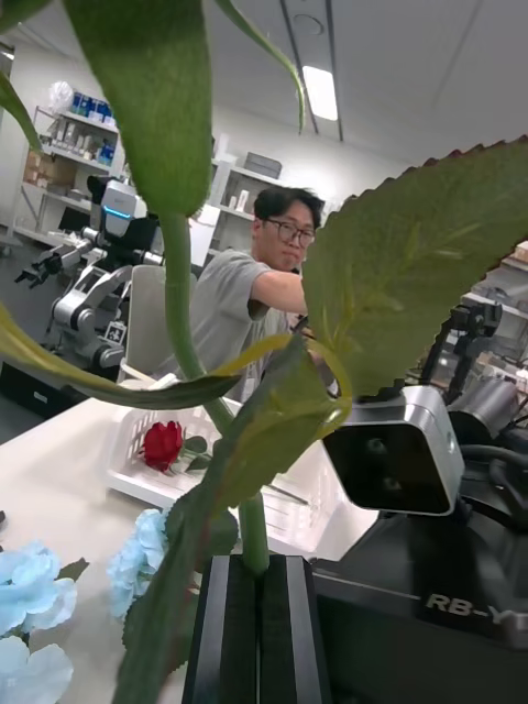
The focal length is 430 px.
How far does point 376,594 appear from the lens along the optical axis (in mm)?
155

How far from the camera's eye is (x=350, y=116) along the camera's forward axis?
484.4 cm

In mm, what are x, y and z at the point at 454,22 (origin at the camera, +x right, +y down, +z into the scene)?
(1301, -2224, 2872)

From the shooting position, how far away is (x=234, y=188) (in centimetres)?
571.4

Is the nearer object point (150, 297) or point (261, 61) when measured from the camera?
point (150, 297)

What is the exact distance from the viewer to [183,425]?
0.88 meters

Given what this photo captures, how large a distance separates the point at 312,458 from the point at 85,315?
5.302 feet

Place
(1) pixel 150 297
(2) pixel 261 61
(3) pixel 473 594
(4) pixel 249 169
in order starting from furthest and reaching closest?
(4) pixel 249 169 → (2) pixel 261 61 → (1) pixel 150 297 → (3) pixel 473 594

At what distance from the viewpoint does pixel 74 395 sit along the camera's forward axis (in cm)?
209.6

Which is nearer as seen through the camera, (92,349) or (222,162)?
(92,349)

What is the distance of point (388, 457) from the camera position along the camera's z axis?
5.87 inches

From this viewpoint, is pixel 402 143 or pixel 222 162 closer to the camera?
pixel 402 143

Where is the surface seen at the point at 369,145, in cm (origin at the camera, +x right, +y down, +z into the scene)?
(139.7, -269.1, 557.5)

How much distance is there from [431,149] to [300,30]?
2282mm

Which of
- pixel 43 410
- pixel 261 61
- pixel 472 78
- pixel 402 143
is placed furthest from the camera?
pixel 402 143

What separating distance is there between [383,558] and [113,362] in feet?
7.89

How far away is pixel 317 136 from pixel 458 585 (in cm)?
618.5

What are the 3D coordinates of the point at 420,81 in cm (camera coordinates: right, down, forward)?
(138.1, -235.2, 370.5)

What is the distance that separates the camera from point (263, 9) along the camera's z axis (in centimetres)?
340.1

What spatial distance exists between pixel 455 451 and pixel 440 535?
0.05 metres

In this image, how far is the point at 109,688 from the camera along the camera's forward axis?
390 millimetres

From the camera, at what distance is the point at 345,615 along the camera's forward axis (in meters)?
0.15

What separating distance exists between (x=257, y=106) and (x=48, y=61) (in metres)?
2.93
